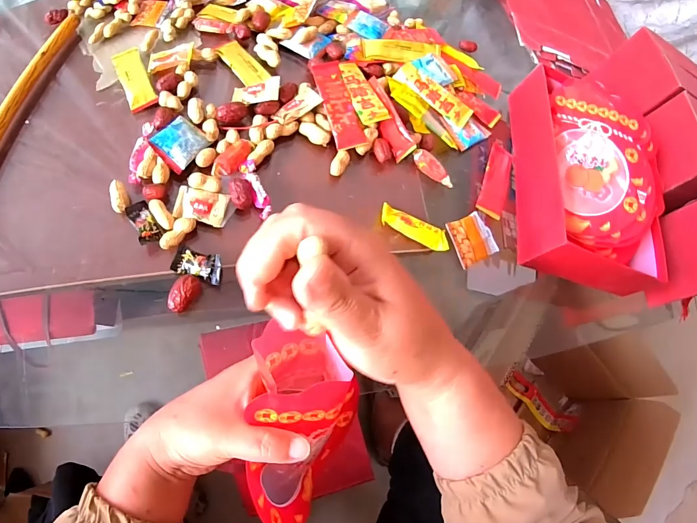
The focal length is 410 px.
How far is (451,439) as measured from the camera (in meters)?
0.240

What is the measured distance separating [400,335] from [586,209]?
1.189 feet

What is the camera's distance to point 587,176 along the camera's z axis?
1.406ft

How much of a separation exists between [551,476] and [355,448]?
35.1cm

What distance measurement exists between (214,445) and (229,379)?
49mm

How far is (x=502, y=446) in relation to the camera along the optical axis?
23.8cm

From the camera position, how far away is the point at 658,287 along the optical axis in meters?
0.424

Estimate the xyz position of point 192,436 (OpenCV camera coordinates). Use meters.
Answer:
(-0.100, 0.108, 0.225)

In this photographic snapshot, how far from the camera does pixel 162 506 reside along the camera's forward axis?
22.9 centimetres

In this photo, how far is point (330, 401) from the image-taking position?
23.3 centimetres

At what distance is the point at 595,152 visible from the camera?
1.378 feet

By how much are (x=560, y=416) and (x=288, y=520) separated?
0.896m

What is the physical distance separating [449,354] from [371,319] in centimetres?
6.0

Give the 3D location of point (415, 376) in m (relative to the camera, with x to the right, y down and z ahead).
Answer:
(0.036, 0.062, 0.211)

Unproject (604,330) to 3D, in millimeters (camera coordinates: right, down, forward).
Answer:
(488, 121, 658)

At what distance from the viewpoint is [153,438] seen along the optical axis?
0.764 feet

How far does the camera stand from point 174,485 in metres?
0.239
